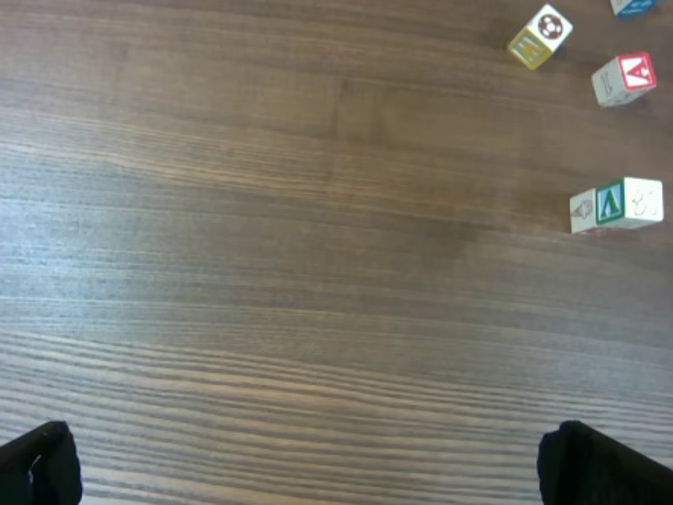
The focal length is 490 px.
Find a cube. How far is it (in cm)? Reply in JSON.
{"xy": [625, 78], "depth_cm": 39.0}
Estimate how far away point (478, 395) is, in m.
0.372
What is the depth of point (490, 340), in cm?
37.9
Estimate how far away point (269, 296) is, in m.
0.360
